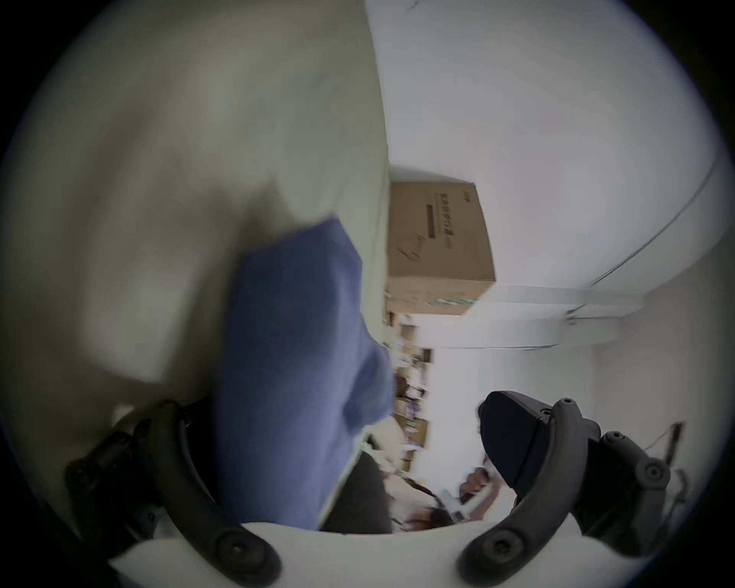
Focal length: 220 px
> The spot at pixel 539,239 and the spot at pixel 315,206: which one is nearer to the camera?
A: the spot at pixel 315,206 B: the spot at pixel 539,239
A: the spot at pixel 315,206
